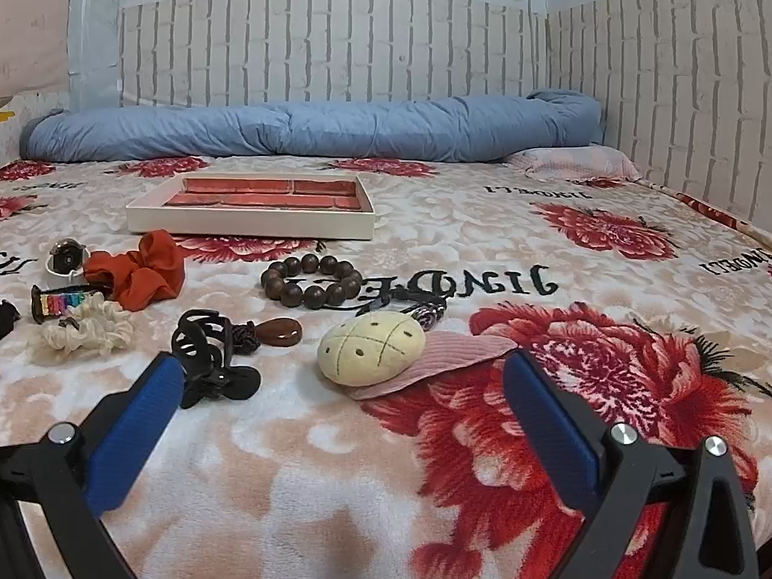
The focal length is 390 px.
(1) Suppose someone exchanges the positions of the cream round clip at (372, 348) and the cream scrunchie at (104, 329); where would the cream round clip sit relative to the cream scrunchie in the photo, right or left? Format: JSON
Solution: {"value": "left"}
(2) Cutting a strip off one side of this photo to lose the cream round clip but keep the cream scrunchie, which side should I cut, right or left? Format: JSON
Solution: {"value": "right"}
